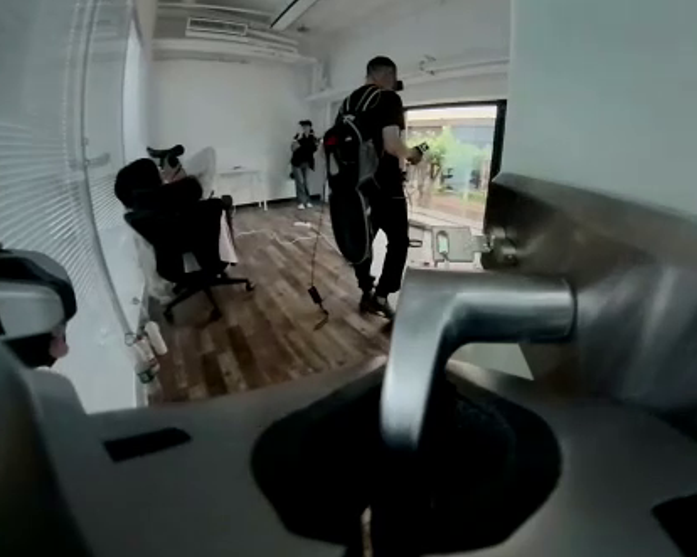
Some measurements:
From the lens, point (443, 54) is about 2.17 m away.
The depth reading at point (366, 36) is 3.03 m.
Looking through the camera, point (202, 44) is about 2.96 m away.
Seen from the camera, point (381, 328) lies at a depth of 1.66 m.
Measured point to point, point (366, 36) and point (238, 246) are 3.81 m apart.
